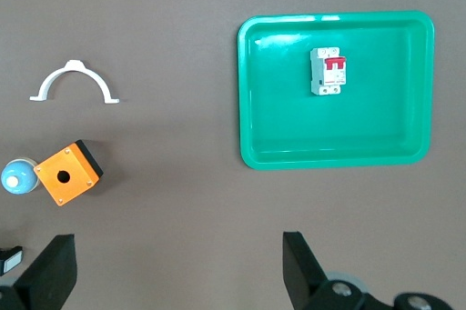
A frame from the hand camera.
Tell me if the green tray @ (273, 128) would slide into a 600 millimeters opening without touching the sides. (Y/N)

Y

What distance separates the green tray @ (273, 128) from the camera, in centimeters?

63 centimeters

